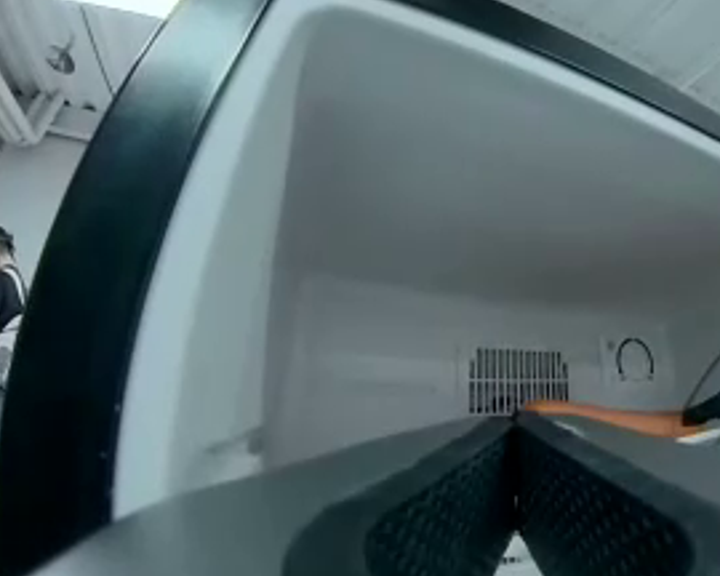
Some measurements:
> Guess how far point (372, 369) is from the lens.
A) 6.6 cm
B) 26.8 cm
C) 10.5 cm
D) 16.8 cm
B)
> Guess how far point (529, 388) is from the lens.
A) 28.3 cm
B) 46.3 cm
A)
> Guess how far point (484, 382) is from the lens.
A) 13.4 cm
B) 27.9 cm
B)
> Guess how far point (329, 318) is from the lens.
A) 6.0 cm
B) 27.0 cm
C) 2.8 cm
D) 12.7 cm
B)
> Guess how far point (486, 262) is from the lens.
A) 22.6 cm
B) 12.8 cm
A)
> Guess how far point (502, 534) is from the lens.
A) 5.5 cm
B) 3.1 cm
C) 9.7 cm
C)
